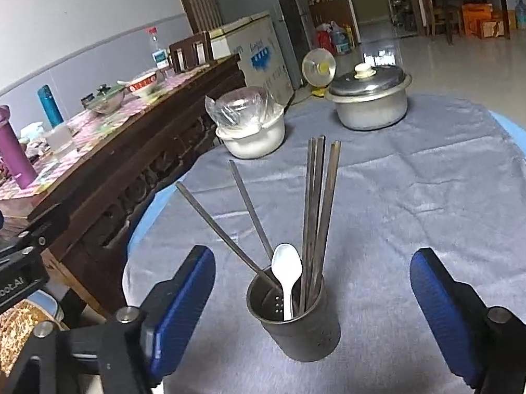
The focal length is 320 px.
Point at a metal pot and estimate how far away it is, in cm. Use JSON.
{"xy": [369, 99], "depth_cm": 69.3}
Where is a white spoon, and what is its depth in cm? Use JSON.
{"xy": [285, 255], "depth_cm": 31.2}
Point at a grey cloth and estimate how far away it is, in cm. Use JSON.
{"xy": [441, 181], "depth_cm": 52.6}
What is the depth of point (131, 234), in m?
0.647
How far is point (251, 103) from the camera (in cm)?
73.1
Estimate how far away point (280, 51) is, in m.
2.902
